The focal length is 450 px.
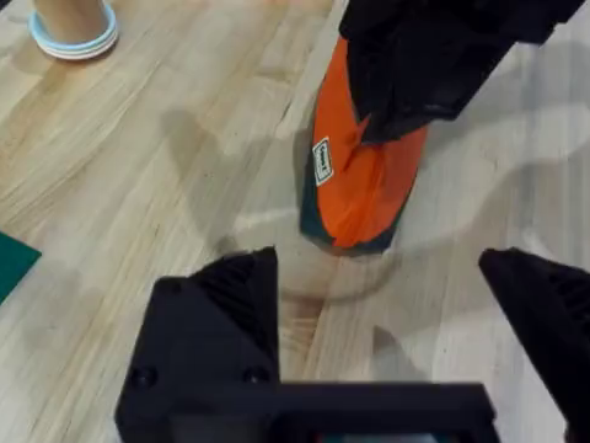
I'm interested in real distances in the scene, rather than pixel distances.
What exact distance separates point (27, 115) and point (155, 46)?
14.3cm

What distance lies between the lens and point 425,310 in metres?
0.36

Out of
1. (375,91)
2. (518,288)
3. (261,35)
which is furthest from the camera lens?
(261,35)

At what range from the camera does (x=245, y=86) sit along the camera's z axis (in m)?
0.45

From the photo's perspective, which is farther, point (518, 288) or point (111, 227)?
point (111, 227)

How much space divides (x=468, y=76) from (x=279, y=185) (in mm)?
198

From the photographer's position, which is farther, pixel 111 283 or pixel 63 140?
pixel 63 140

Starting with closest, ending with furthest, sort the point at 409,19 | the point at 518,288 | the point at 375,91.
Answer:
the point at 518,288
the point at 409,19
the point at 375,91

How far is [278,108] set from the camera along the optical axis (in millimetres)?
439

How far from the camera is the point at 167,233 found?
0.36m

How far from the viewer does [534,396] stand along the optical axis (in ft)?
1.10

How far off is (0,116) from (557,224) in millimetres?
512

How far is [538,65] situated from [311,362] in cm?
43.8

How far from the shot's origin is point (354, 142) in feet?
1.06

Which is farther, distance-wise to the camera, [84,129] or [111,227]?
[84,129]

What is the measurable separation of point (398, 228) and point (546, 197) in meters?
0.15

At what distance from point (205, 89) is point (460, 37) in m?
0.28

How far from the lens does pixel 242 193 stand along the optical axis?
1.267 feet

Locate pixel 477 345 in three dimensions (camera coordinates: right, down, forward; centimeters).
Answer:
(14.1, 9.5, 35.0)

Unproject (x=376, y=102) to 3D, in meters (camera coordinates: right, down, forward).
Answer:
(0.049, -0.071, 0.272)

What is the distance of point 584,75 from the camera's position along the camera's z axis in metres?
0.53

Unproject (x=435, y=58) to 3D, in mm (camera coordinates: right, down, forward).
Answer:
(69, -80, 225)

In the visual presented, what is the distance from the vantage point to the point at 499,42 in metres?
0.21
